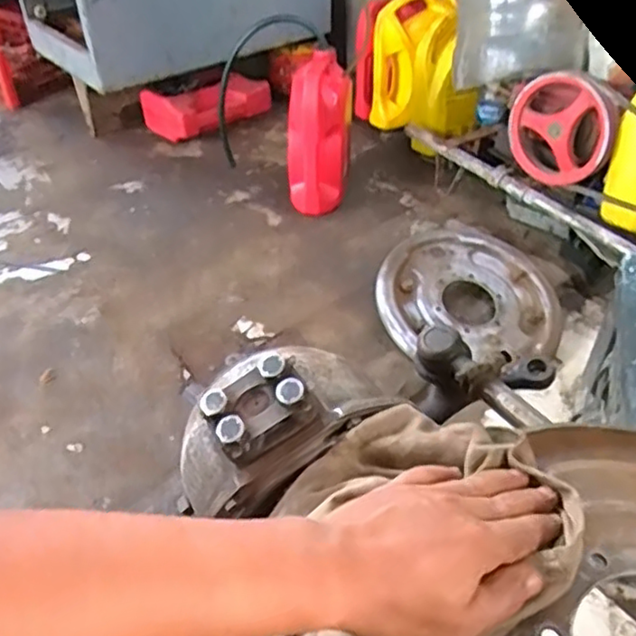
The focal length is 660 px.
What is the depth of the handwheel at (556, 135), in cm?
110.8
